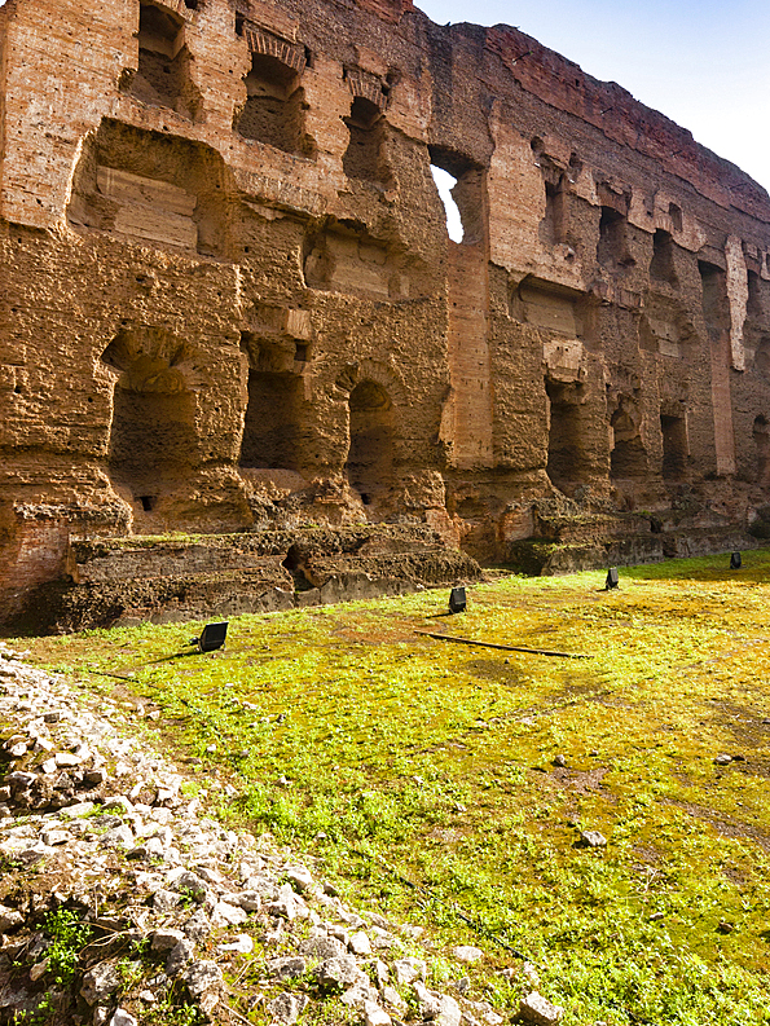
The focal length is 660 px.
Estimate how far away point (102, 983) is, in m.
1.547
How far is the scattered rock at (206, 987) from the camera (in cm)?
152.0
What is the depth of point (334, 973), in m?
1.604
